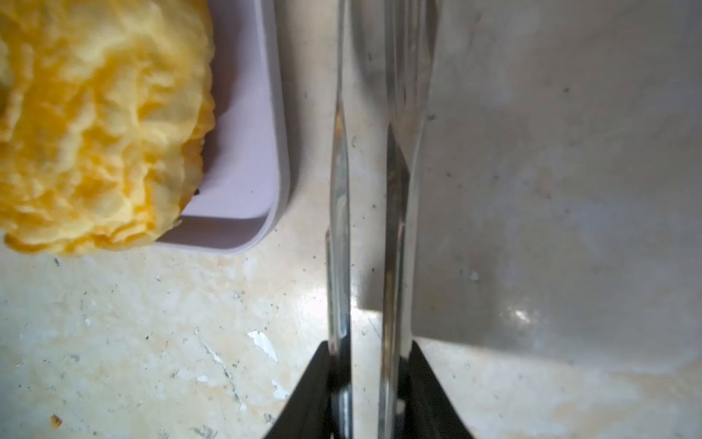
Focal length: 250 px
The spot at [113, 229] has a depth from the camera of 3.7 in.
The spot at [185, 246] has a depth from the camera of 4.4 in.
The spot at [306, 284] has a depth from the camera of 4.6 in.
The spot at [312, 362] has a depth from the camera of 3.1 in.
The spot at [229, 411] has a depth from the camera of 6.3 in.
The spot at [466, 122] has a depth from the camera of 3.2 in.
